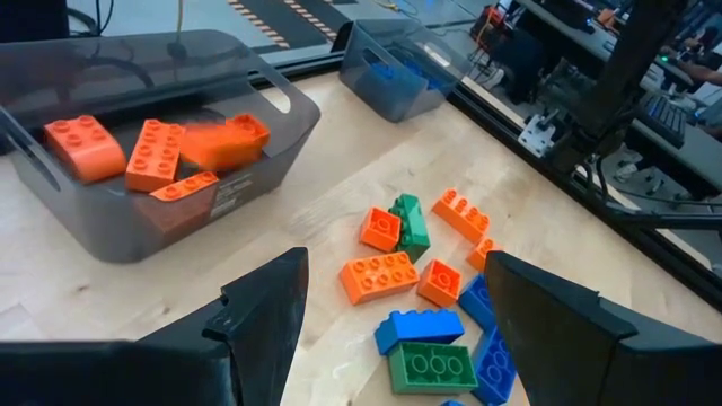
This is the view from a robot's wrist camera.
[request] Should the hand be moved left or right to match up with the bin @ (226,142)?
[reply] Pretty sure it's left.
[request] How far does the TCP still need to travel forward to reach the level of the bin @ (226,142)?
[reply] 21.0 centimeters or so.
